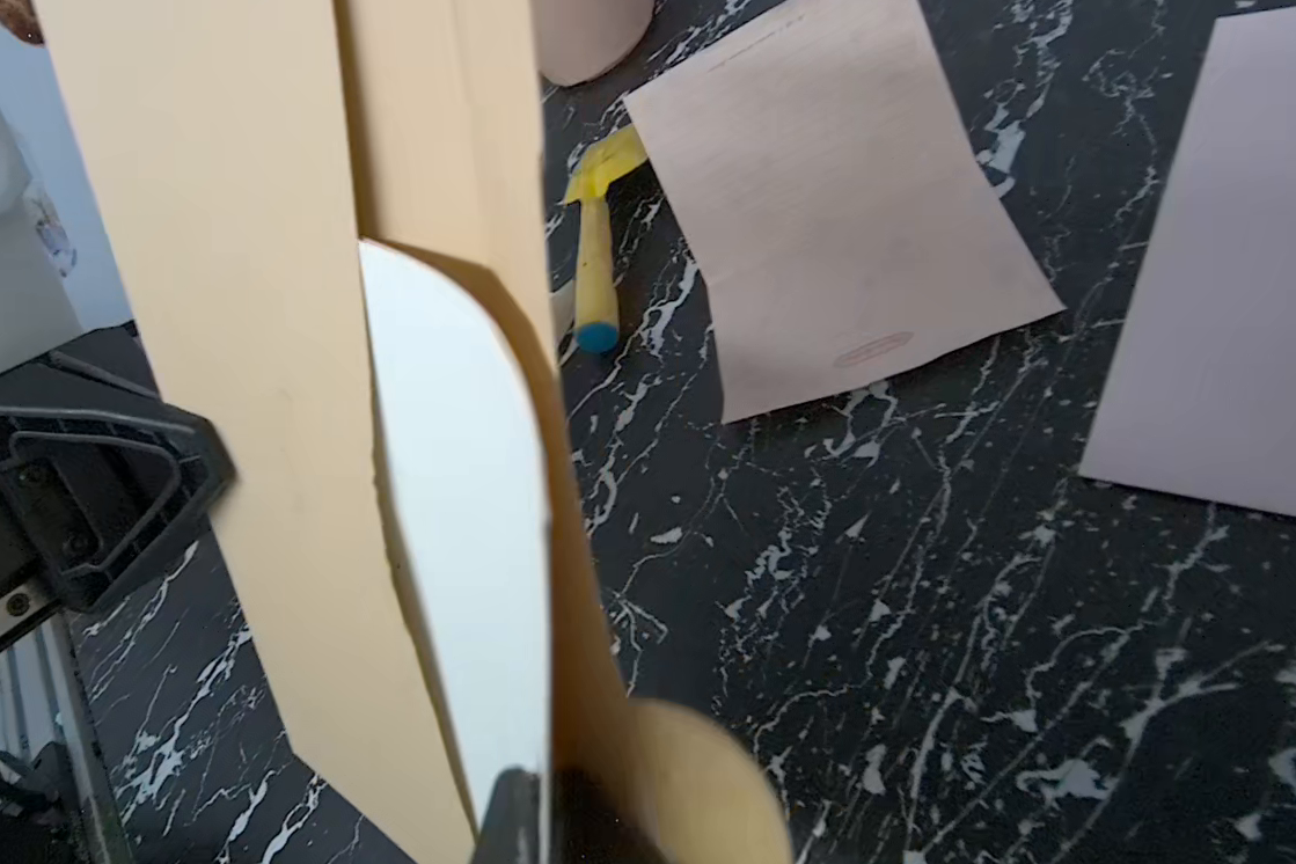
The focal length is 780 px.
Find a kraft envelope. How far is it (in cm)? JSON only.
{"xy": [855, 241], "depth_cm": 39.0}
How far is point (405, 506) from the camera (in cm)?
13.6
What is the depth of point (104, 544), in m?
0.208
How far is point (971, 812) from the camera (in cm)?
23.2
